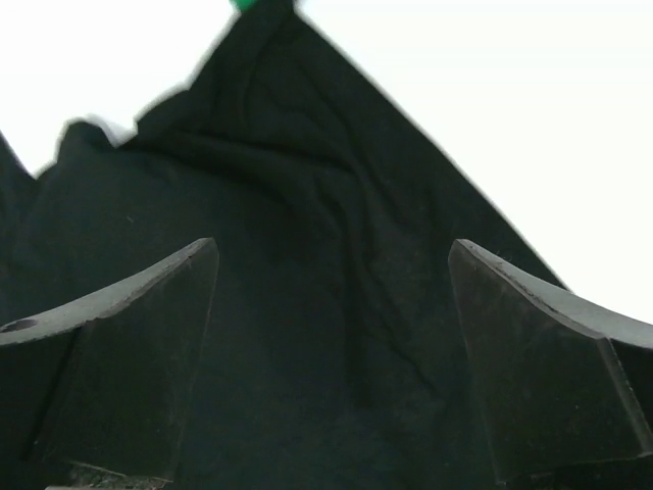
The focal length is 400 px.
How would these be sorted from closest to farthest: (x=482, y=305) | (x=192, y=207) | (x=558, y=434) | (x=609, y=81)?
(x=558, y=434)
(x=482, y=305)
(x=609, y=81)
(x=192, y=207)

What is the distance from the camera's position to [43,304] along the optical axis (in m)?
0.397

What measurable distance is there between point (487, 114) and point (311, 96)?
137 millimetres

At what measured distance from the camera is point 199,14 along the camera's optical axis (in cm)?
34.0

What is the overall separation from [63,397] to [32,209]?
1.371 feet

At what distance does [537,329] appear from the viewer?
0.081 meters

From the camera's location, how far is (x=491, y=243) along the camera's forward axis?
1.010 feet

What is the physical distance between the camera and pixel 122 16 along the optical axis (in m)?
0.355

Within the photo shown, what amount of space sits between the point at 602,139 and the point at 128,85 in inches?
15.65

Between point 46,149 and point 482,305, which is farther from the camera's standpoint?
point 46,149

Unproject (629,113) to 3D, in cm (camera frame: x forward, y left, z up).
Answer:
(28.4, -21.5, 9.7)

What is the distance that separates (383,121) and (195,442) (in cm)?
33.4

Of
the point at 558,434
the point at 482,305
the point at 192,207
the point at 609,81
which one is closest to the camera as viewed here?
the point at 558,434

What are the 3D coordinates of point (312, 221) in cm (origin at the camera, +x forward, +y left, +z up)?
(33.0, 1.5, 2.2)

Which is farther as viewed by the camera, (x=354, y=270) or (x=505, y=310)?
(x=354, y=270)

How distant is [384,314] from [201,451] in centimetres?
22.1

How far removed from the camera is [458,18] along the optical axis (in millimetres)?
300

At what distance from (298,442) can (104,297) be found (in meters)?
0.318

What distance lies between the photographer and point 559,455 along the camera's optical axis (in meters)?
0.077

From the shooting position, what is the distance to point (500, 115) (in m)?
0.301

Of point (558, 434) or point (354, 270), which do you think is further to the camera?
point (354, 270)

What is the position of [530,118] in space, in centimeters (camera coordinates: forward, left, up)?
(29.8, -15.0, 9.7)

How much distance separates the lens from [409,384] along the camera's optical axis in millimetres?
330
